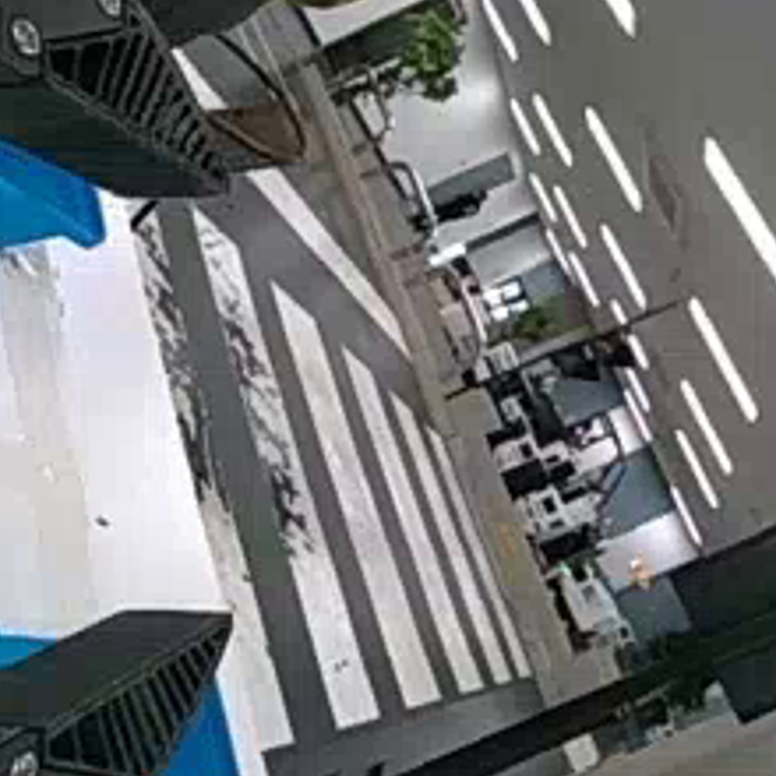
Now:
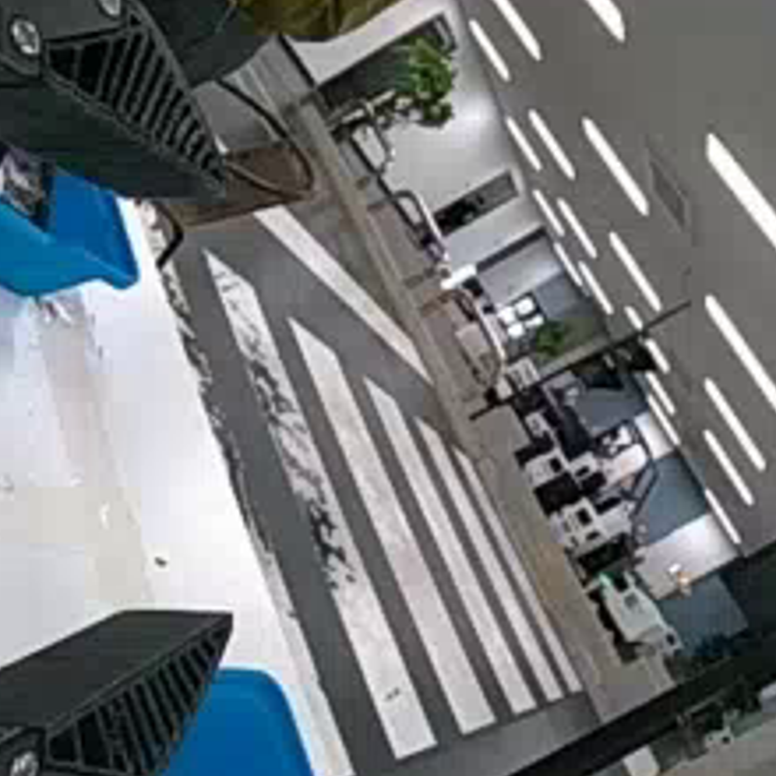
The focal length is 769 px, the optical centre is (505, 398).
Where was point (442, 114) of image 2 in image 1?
[446, 88]
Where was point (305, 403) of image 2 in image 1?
[278, 368]
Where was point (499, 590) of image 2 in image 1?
[458, 572]
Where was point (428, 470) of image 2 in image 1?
[398, 445]
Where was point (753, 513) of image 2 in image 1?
[716, 515]
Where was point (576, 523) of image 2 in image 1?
[541, 511]
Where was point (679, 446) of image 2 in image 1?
[650, 442]
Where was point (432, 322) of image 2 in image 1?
[416, 298]
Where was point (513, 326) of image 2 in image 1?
[497, 308]
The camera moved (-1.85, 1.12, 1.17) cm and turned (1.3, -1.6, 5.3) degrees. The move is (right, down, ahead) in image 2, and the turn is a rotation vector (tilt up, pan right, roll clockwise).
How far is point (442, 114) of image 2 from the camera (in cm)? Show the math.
Match in image 1: (446, 88)
Lens distortion: small
Corrected for the turn = (446, 88) rotated by (-1.3, 1.6, -5.3) degrees = (441, 114)
Disparity in x = 441 - 442 = -1 px, too small to triangulate
Depth by eye ≈ 763.7 cm
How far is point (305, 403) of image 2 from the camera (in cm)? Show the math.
Match in image 1: (278, 368)
Lens distortion: small
Corrected for the turn = (278, 368) rotated by (-1.3, 1.6, -5.3) degrees = (300, 406)
Disparity in x = 300 - 305 = -5 px, too small to triangulate
Depth by eye ≈ 352.3 cm
